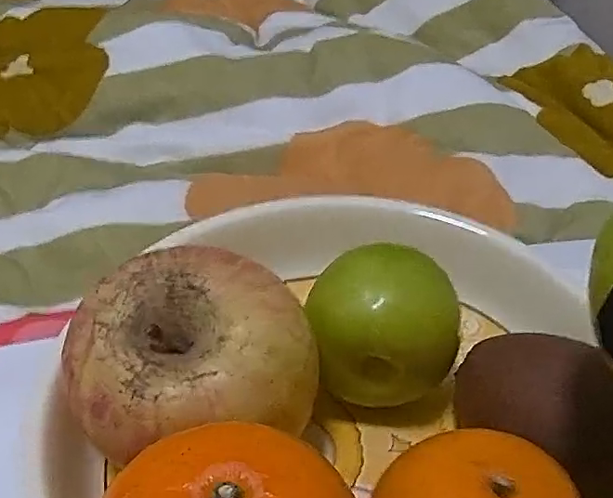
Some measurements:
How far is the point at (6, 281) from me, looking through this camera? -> 56 cm.
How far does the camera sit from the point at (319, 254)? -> 27 cm.
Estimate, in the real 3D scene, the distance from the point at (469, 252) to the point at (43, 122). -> 60 cm.
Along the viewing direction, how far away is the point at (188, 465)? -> 12 cm.
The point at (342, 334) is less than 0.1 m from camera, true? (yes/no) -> No.
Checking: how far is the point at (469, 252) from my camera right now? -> 26 cm.
